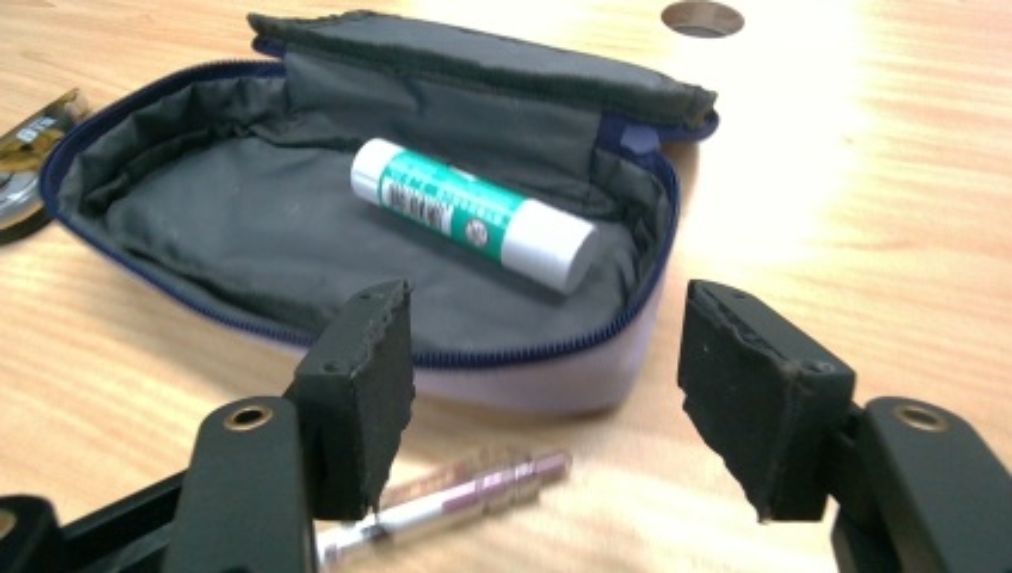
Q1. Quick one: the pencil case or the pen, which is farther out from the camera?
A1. the pencil case

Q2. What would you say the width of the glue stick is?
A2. 2.4 cm

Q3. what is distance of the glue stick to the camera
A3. 18.3 cm

